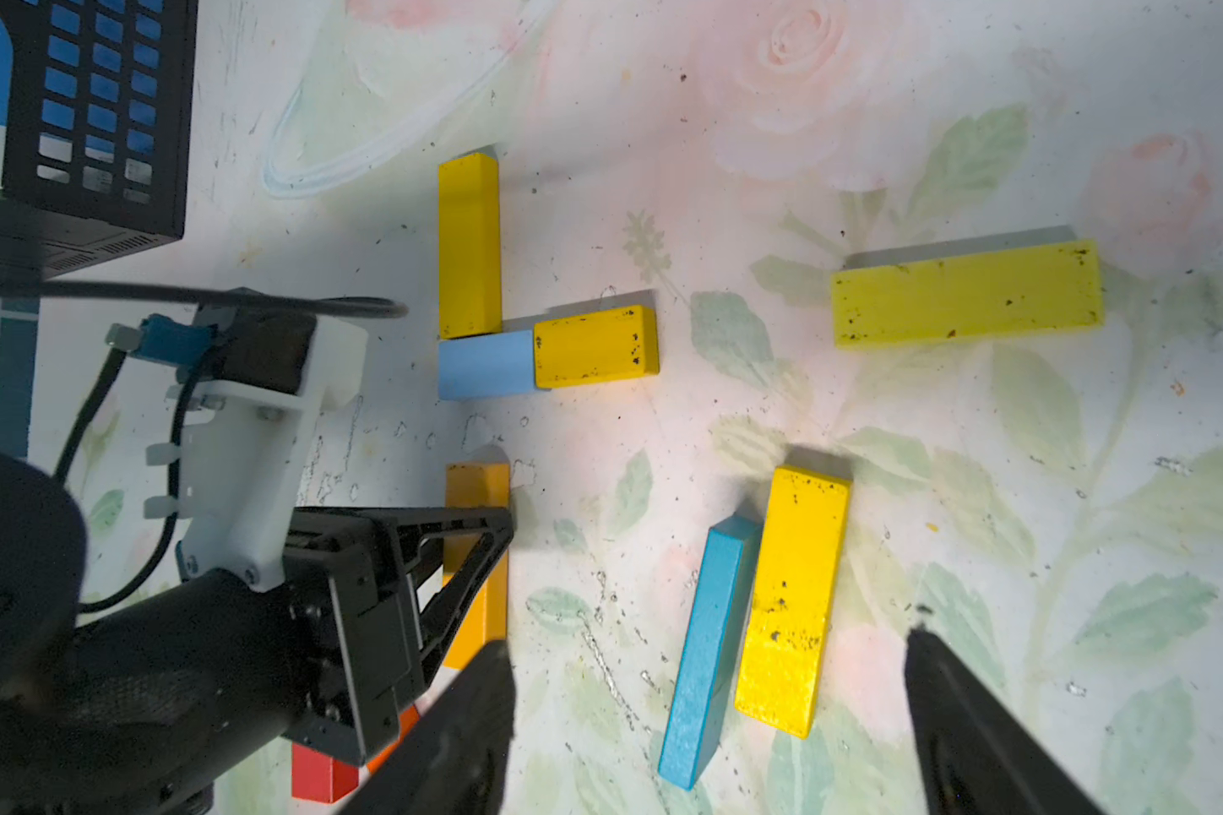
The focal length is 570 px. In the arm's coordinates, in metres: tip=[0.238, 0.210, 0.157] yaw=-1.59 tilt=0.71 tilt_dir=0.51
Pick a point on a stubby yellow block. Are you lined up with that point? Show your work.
Stubby yellow block: at (808, 503)
Spot straight below the gripper: (832, 519)
Error right in the image ≈ -0.009 m
Error up in the image ≈ 0.005 m
Image right, in the arm's axes = (cos(yaw), sin(yaw)) = (cos(-1.59), sin(-1.59)) = (-0.019, -1.000)
Image up, in the arm's axes = (-sin(yaw), cos(yaw)) = (1.000, -0.019)
Move = error right × image right + error up × image up = -0.009 × (-0.019, -1.000) + 0.005 × (1.000, -0.019) = (0.005, 0.009) m
New position = tip + move = (0.238, 0.210) + (0.005, 0.009) = (0.243, 0.219) m
Length of the move = √(0.005² + 0.009²) = 0.010 m
Lined up (within 0.02 m)? 0.010 < 0.02, so yes
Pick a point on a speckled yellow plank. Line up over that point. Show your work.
Speckled yellow plank: at (606, 345)
Spot straight below the gripper: (832, 519)
Error right in the image ≈ -0.099 m
Error up in the image ≈ 0.065 m
Image right, in the arm's axes = (cos(yaw), sin(yaw)) = (cos(-1.59), sin(-1.59)) = (-0.019, -1.000)
Image up, in the arm's axes = (-sin(yaw), cos(yaw)) = (1.000, -0.019)
Move = error right × image right + error up × image up = -0.099 × (-0.019, -1.000) + 0.065 × (1.000, -0.019) = (0.067, 0.098) m
New position = tip + move = (0.238, 0.210) + (0.067, 0.098) = (0.305, 0.308) m
Length of the move = √(0.067² + 0.098²) = 0.119 m
Lined up already (within 0.02 m)? 0.119 ≥ 0.02, so no
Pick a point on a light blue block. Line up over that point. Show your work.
Light blue block: at (487, 366)
Spot straight below the gripper: (832, 519)
Error right in the image ≈ -0.167 m
Error up in the image ≈ 0.057 m
Image right, in the arm's axes = (cos(yaw), sin(yaw)) = (cos(-1.59), sin(-1.59)) = (-0.019, -1.000)
Image up, in the arm's axes = (-sin(yaw), cos(yaw)) = (1.000, -0.019)
Move = error right × image right + error up × image up = -0.167 × (-0.019, -1.000) + 0.057 × (1.000, -0.019) = (0.060, 0.166) m
New position = tip + move = (0.238, 0.210) + (0.060, 0.166) = (0.298, 0.376) m
Length of the move = √(0.060² + 0.166²) = 0.177 m
Lined up already (within 0.02 m)? 0.177 ≥ 0.02, so no
